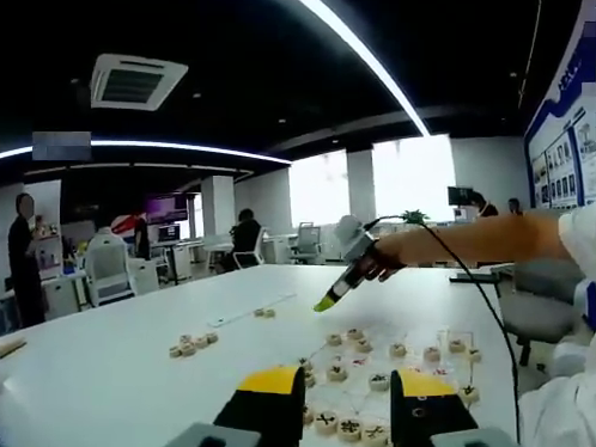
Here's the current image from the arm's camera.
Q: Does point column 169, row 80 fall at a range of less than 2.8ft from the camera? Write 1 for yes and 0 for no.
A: 0
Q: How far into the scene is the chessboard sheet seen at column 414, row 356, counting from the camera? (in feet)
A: The chessboard sheet seen at column 414, row 356 sits about 1.0ft away.
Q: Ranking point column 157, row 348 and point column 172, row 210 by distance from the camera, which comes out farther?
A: It's point column 172, row 210.
